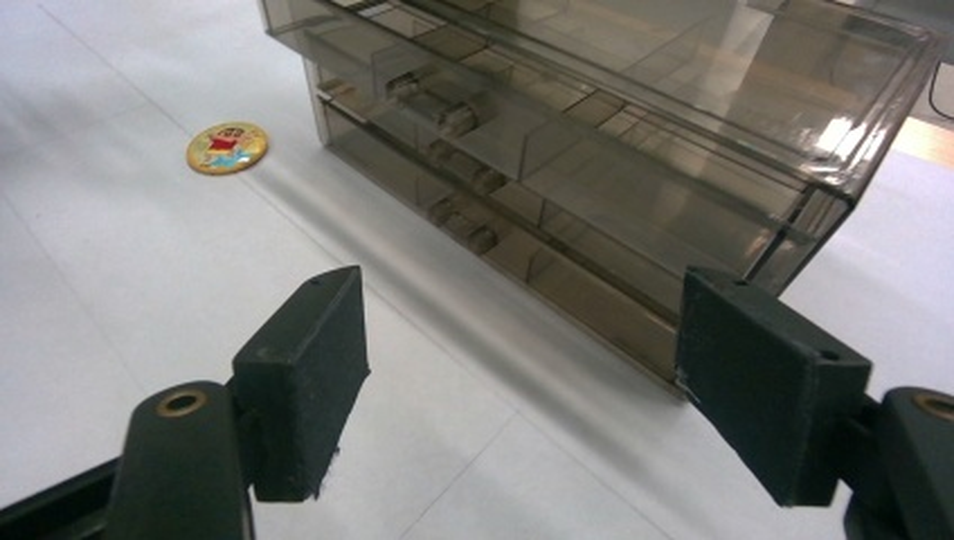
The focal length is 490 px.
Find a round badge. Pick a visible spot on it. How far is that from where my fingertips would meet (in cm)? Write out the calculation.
Where the fingertips would meet: pixel (514, 306), depth ≈ 11.2 cm
Round badge: pixel (230, 147), depth ≈ 27.2 cm
Ahead = object depth − fingertip depth = 27.2 − 11.2 = 16.0 cm
Right of the fingertips ≈ -14.6 cm
Down from the fingertips ≈ -7.7 cm
Straight-line distance = √(ahead² + right² + down²) = √(16.0² + (-14.6)² + (-7.7)²) = 23.0 cm
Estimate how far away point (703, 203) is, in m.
0.131
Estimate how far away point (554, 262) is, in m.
0.196
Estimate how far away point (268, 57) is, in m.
0.351
